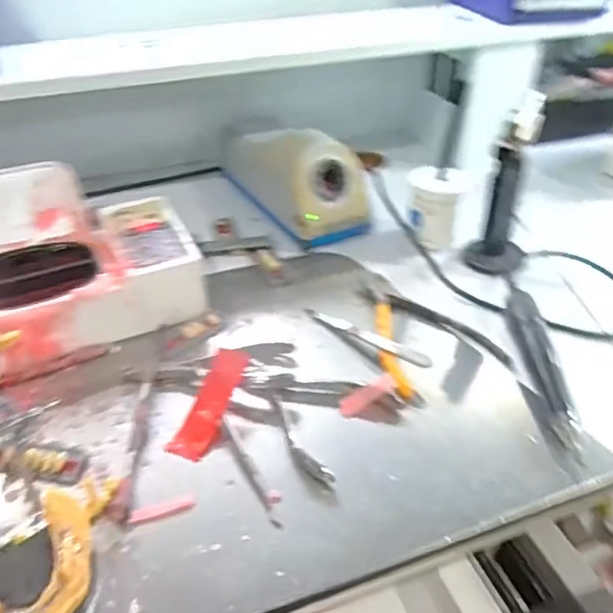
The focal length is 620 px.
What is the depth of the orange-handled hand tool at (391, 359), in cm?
49.3
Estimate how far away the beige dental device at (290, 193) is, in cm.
66.8
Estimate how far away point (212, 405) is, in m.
0.42
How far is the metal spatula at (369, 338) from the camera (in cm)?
49.7
